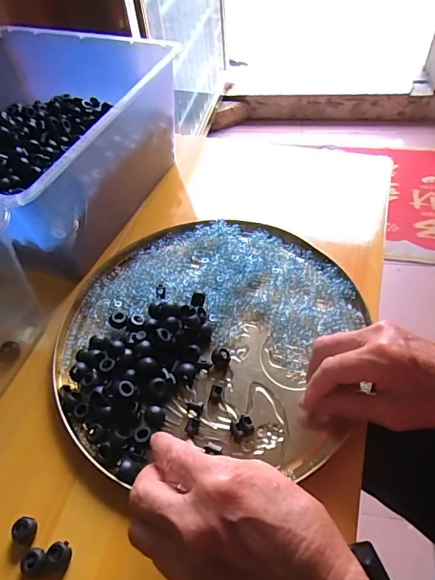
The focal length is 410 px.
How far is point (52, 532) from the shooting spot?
0.314 m

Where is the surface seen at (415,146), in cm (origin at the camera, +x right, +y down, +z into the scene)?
(66.6, -48.4, 139.2)

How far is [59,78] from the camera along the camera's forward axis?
2.086 feet

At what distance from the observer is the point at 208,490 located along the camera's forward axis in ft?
0.740

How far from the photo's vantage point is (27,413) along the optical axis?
378 millimetres

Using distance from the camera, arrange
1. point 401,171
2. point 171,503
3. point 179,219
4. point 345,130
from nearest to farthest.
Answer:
1. point 171,503
2. point 179,219
3. point 401,171
4. point 345,130

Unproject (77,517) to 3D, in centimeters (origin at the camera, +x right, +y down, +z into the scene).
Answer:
(-10.8, 17.5, 31.9)

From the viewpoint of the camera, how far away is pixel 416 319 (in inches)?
39.89

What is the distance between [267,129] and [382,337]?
1.347 m

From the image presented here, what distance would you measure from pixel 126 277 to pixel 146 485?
0.245 m

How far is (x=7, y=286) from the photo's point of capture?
0.439 meters

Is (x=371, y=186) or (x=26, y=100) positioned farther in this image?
(x=371, y=186)

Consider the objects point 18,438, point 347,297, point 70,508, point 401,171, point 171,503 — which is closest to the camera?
point 171,503

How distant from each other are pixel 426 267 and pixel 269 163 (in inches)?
28.89

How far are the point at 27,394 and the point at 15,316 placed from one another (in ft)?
0.279

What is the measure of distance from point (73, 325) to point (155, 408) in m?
0.135

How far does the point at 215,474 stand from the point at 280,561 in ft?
0.178

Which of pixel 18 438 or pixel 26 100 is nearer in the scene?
pixel 18 438

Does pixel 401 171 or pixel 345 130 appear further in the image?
pixel 345 130

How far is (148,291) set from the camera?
430 millimetres

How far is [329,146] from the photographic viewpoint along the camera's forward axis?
1426 mm

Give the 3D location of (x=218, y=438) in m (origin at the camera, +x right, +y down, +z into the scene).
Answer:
(0.001, 0.124, 0.348)

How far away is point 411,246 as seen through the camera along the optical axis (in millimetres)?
1113
